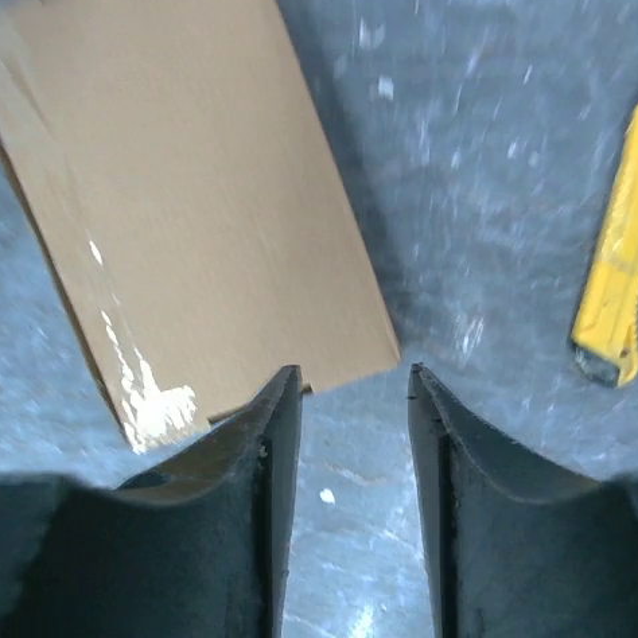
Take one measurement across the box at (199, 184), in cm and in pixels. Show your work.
Real span ≈ 13.3 cm
Endpoints: (42, 242), (324, 139)
Span in pixels = √((324 - 42)² + (242 - 139)²) = 300 px
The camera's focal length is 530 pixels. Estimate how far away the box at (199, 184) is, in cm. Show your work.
Depth = focal length × real span / span in pixels = 530 × 13.3 / 300 = 23.5 cm
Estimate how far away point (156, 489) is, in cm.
7.1
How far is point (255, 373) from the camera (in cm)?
23.1
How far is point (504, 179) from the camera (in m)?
0.24
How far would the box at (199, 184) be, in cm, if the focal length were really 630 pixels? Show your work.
Depth = focal length × real span / span in pixels = 630 × 13.3 / 300 = 27.9 cm
